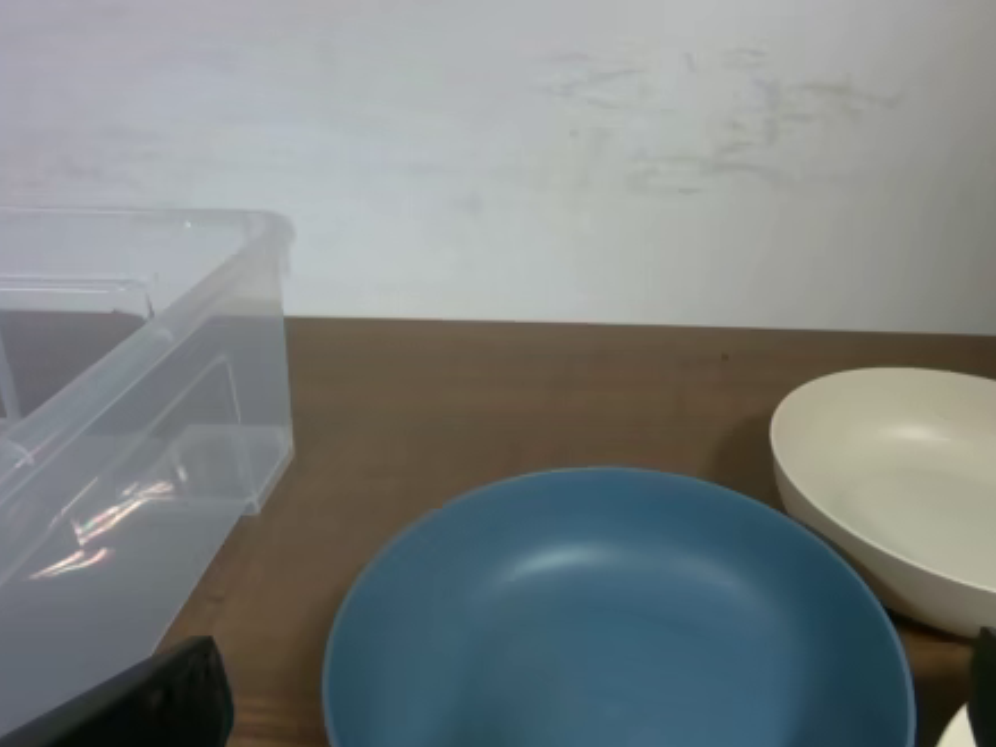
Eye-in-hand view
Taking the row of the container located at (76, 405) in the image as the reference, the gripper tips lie below it.
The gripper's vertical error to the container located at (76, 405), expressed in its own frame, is 2.2 cm down.
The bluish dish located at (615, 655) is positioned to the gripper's right.
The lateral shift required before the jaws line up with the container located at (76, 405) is 15.6 cm left.
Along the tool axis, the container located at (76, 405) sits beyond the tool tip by 13.2 cm.
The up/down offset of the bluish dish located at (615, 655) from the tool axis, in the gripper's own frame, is 15.7 cm down.
